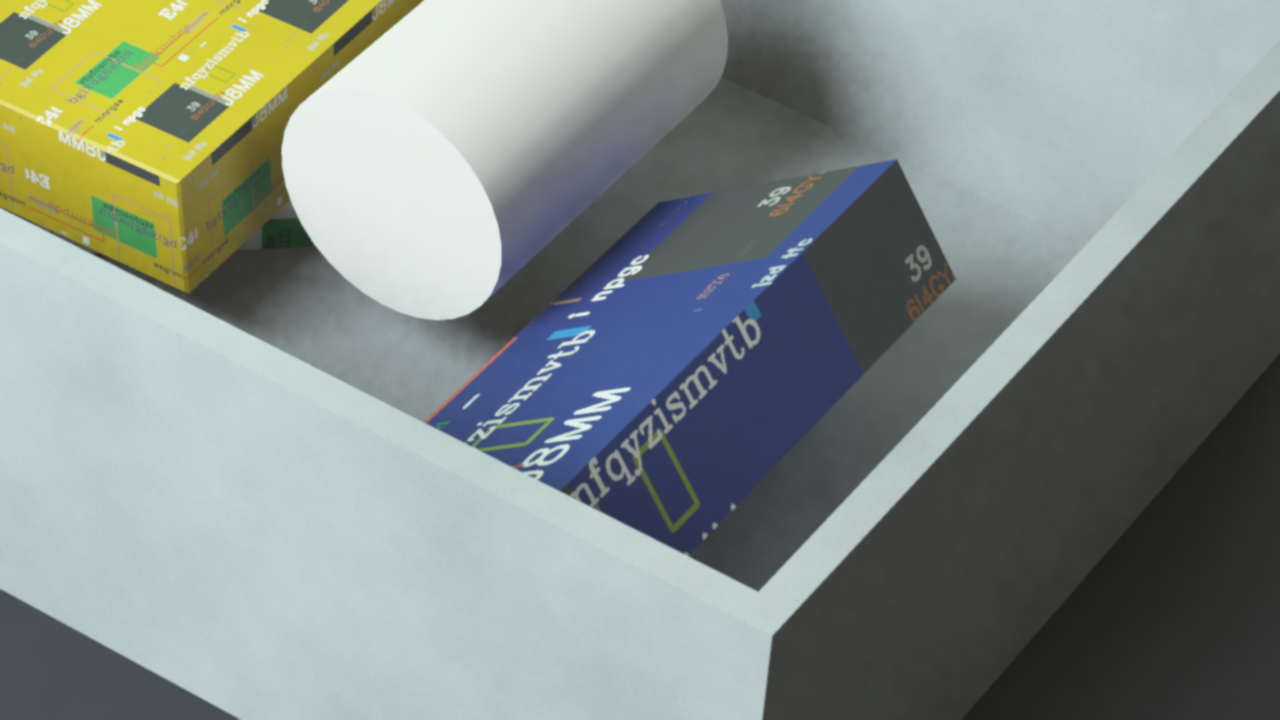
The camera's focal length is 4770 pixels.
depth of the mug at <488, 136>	123.6 centimeters.
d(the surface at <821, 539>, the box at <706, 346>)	11.2 centimeters.
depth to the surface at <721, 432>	119.2 centimeters.
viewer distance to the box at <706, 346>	119.2 centimeters.
